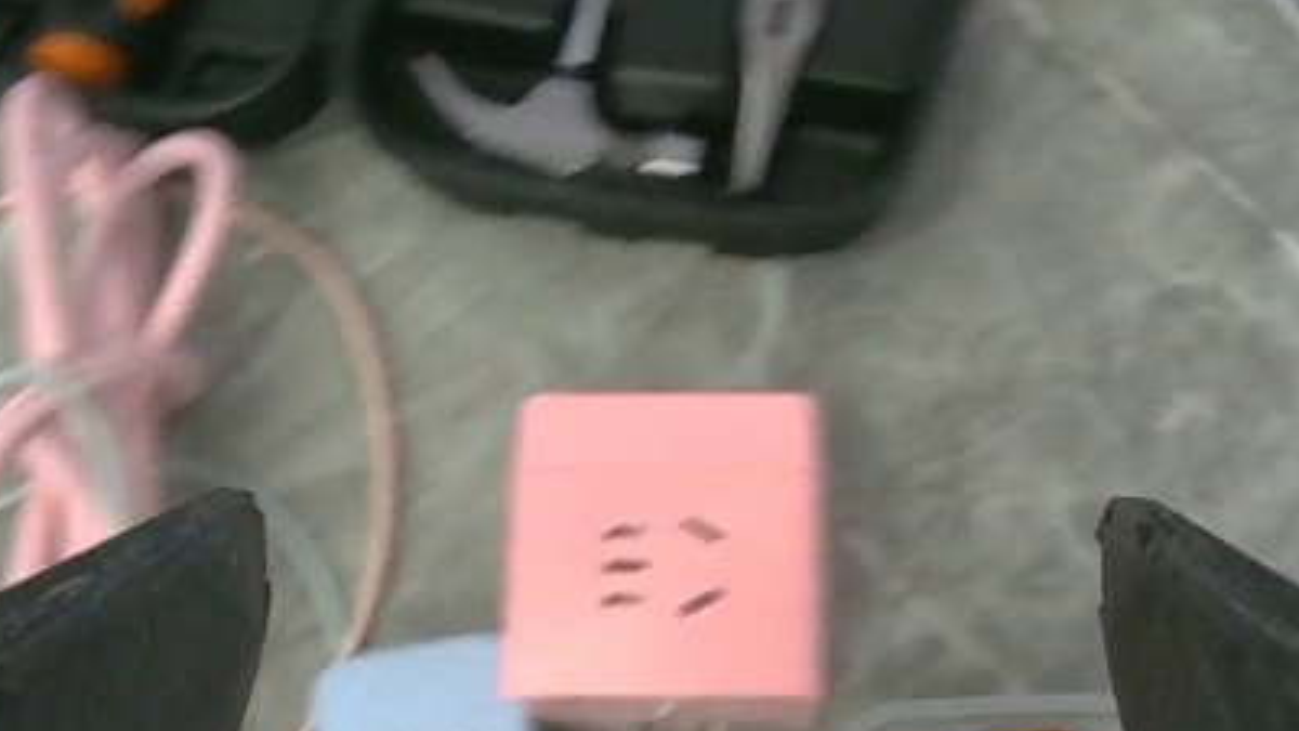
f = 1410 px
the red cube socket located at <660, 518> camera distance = 26.9 centimeters
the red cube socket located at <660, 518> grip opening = 6.0 centimeters
